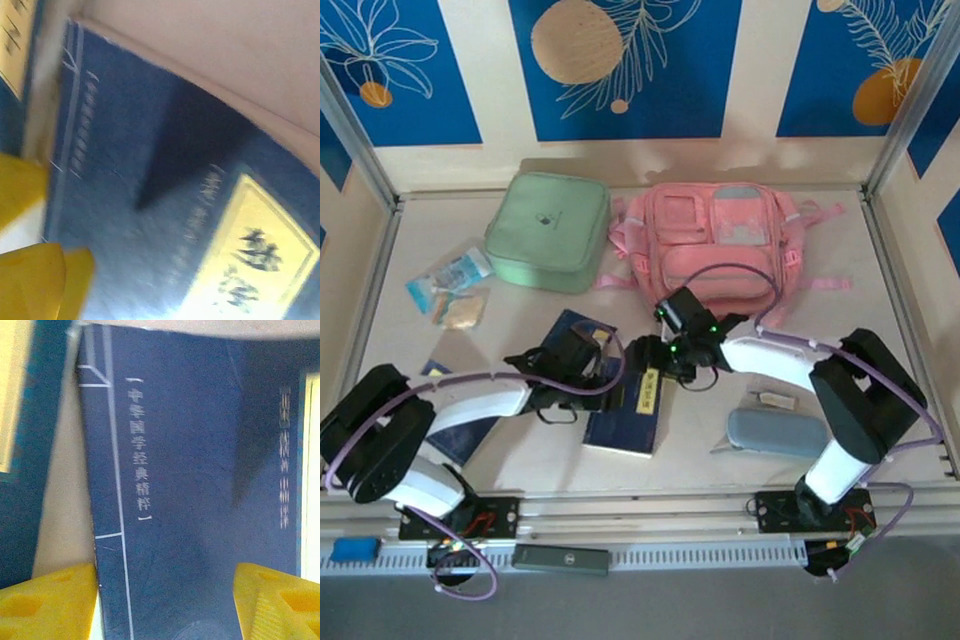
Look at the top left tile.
Query: How far are the fingers' ends from the yellow title label near <250, 259>?
Result: Approx. 0.026 m.
